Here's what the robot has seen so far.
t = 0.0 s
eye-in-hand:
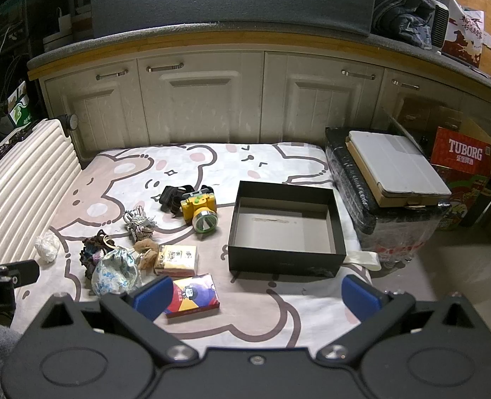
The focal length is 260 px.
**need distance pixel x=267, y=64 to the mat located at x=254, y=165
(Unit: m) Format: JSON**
{"result_m": 0.281}

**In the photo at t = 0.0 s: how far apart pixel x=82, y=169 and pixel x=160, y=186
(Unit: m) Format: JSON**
{"result_m": 0.392}

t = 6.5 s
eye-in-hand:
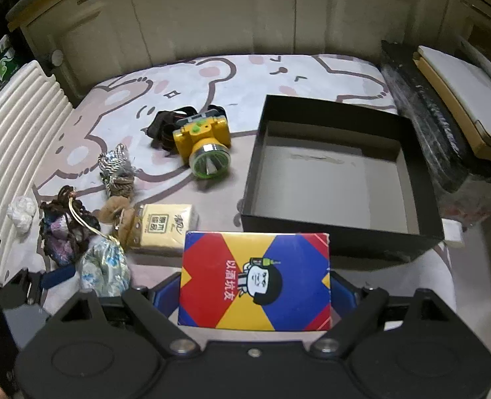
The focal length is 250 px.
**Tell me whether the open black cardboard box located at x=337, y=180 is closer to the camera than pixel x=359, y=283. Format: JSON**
{"result": false}

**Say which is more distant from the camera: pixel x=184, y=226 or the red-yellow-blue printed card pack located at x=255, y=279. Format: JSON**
{"result": "pixel x=184, y=226"}

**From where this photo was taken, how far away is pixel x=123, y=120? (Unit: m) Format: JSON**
{"result_m": 0.411}

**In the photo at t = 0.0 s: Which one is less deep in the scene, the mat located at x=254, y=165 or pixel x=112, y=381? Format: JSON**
{"result": "pixel x=112, y=381"}

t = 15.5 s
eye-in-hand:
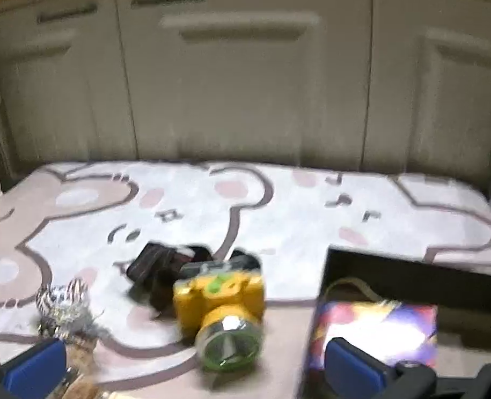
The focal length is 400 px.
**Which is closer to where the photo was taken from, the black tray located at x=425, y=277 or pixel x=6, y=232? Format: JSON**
{"result": "black tray located at x=425, y=277"}

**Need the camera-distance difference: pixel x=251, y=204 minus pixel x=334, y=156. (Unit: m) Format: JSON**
{"result_m": -0.080}

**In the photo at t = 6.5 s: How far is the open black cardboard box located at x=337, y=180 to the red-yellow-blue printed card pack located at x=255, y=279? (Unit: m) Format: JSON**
{"result_m": 0.226}

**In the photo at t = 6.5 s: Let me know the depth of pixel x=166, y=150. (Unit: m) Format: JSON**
{"result_m": 0.342}

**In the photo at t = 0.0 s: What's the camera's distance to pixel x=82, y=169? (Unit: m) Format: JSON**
{"result_m": 0.781}

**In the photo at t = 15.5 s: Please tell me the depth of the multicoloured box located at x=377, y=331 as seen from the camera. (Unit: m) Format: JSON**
{"result_m": 0.263}

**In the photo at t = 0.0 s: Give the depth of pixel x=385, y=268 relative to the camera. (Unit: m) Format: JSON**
{"result_m": 0.612}

